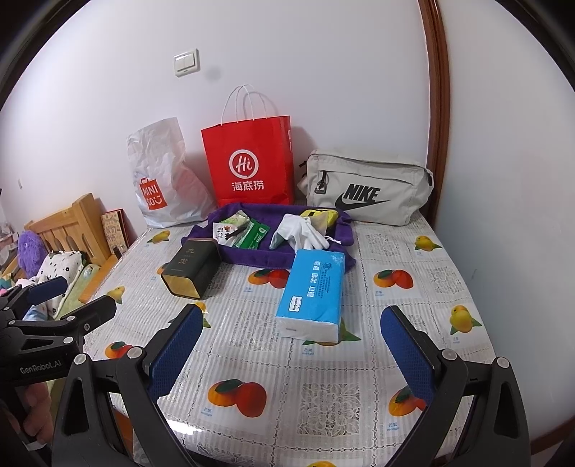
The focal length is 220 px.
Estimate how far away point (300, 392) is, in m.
0.246
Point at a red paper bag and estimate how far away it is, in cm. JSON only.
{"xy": [250, 158], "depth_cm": 55.1}
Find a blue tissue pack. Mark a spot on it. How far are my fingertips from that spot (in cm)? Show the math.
Where the fingertips would meet: pixel (294, 305), depth ≈ 12.9 cm
Blue tissue pack: pixel (308, 313), depth ≈ 29.0 cm
Ahead = object depth - fingertip depth = 29.0 - 12.9 = 16.1 cm
Right of the fingertips ≈ 2.1 cm
Down from the fingertips ≈ 5.8 cm
Distance = √(ahead² + right² + down²) = √(16.1² + 2.1² + 5.8²) = 17.2 cm
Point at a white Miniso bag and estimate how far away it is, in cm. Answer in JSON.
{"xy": [170, 195], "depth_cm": 54.0}
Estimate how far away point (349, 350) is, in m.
0.292
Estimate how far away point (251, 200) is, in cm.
62.8
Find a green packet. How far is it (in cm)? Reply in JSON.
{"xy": [256, 231], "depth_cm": 54.2}
